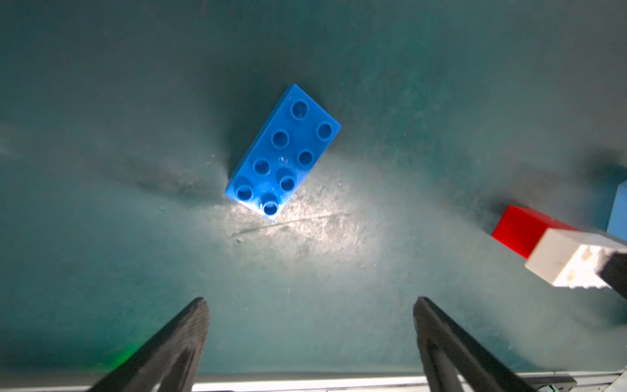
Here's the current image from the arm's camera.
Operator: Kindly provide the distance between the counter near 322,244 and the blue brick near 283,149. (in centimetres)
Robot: The distance is about 7.9cm.
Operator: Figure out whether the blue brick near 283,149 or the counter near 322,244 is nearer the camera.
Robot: Pretty sure it's the blue brick.
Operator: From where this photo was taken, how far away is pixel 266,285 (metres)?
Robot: 0.164m.
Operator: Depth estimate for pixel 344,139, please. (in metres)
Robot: Somewhere near 0.135m.
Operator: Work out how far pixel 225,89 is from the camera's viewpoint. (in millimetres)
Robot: Around 111mm.
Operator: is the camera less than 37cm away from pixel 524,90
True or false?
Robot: True
